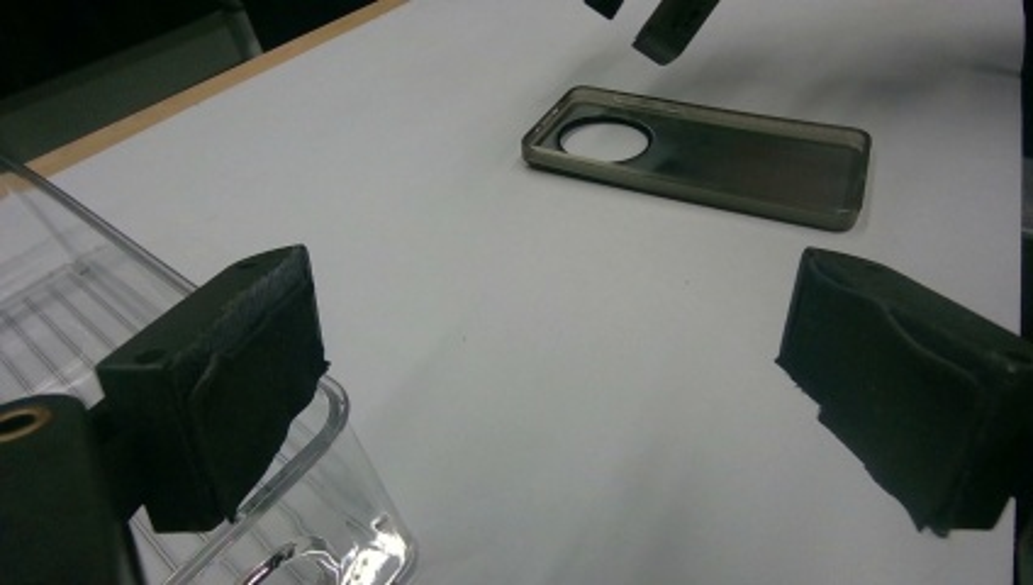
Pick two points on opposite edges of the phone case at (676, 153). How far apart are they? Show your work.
Real size ≈ 17.5 cm
Edge pixels: (529, 130), (863, 183)
Size in pixels = sqrt((863 - 529)^2 + (183 - 130)^2) = 338 px
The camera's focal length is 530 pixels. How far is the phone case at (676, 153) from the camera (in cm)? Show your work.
Distance from the camera = focal length * real size / size in pixels = 530 * 17.5 / 338 = 27.4 cm
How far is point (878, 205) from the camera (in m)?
0.244
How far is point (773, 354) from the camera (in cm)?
18.9
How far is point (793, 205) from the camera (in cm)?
24.0
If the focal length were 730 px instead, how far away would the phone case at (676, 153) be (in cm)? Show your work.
Distance from the camera = focal length * real size / size in pixels = 730 * 17.5 / 338 = 37.8 cm
